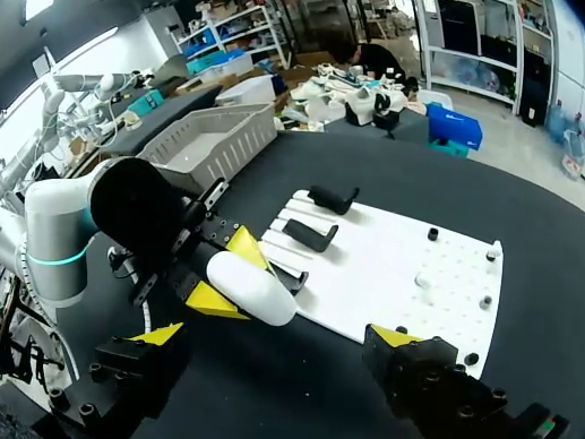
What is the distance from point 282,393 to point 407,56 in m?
4.52

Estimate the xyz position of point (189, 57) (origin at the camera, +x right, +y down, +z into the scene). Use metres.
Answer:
(-1.862, -3.147, 3.455)

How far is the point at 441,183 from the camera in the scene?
0.30m

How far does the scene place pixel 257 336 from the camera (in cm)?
23.1

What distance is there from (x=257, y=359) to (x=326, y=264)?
0.13 m

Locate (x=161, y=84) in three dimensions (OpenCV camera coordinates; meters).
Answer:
(-2.147, -2.357, 3.123)

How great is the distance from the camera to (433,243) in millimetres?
237

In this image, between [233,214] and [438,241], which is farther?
[233,214]

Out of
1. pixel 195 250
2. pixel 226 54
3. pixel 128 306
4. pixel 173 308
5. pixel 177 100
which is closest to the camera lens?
pixel 195 250

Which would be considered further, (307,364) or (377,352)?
(307,364)

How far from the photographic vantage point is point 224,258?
12.5 cm

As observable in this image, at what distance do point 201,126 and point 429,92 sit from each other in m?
1.54

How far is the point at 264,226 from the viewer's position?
1.104 ft

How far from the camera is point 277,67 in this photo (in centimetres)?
309.3

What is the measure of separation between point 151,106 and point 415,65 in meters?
3.66

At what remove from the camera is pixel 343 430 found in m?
0.15

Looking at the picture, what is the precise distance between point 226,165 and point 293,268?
254mm

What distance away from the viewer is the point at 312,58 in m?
2.38

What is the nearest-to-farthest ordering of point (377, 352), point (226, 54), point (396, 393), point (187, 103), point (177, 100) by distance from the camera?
point (396, 393) → point (377, 352) → point (187, 103) → point (177, 100) → point (226, 54)

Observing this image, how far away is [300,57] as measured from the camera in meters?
2.44

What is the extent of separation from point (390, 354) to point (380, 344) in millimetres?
11

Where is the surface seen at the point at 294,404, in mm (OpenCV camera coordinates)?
(5, 172, 174)

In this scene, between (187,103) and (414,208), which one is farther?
(187,103)
